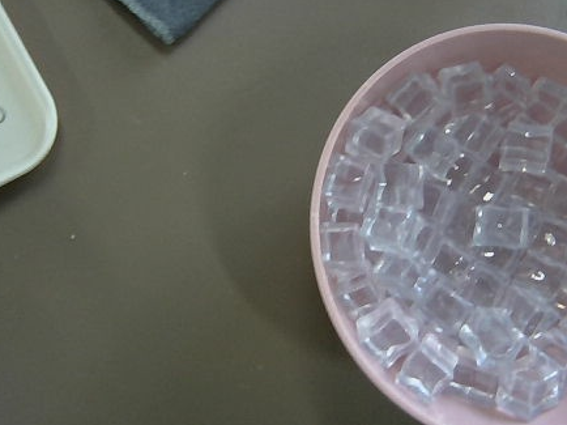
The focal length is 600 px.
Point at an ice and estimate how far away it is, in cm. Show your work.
Location: (427, 368)
Edges: (409, 353), (449, 380)
Size in the image = sqrt((449 - 409)^2 + (380 - 353)^2) = 48 px
Actual size: about 2.2 cm
Depth = focal length * actual size / size in the image = 600 * 2.2 / 48 = 27.5 cm
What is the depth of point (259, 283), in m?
0.359
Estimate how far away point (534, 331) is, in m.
0.311
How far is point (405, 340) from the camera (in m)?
0.300
